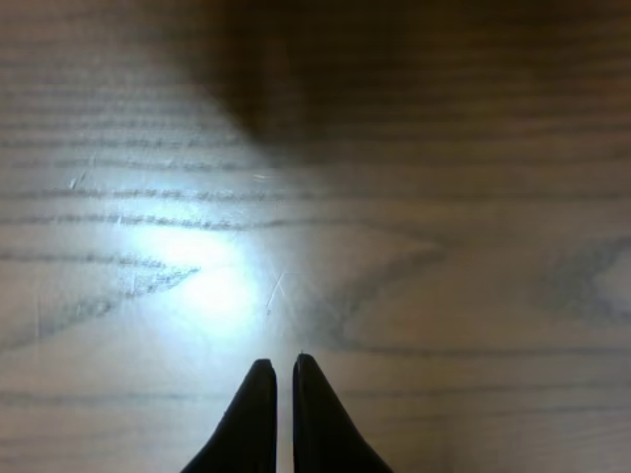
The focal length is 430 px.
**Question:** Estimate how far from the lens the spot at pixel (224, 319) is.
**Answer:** 15.4 cm

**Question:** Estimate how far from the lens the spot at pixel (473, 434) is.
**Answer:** 20.8 cm

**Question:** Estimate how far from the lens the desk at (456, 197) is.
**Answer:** 14.5 cm

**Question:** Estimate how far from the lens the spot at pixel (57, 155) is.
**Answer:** 11.7 cm

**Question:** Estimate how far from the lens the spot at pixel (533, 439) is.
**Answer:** 21.6 cm

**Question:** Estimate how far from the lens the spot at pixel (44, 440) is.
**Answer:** 16.9 cm

